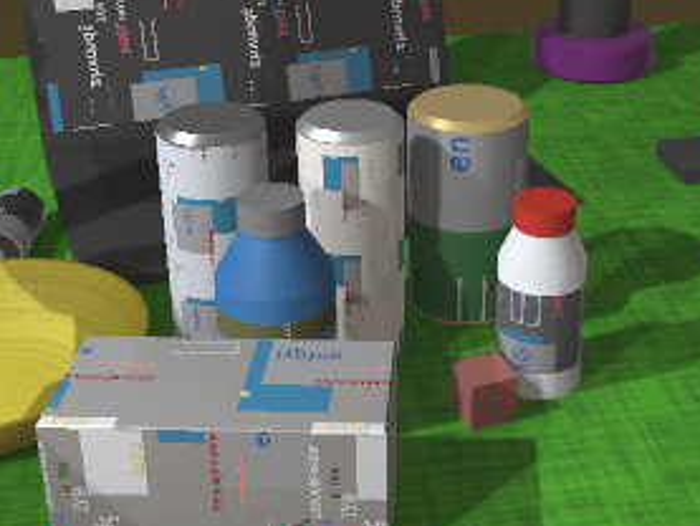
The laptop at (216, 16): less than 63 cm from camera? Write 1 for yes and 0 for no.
0
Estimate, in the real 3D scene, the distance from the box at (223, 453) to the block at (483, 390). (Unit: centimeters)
About 14.7 cm, straight-line.
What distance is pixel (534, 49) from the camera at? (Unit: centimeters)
Maybe 102.0 cm.
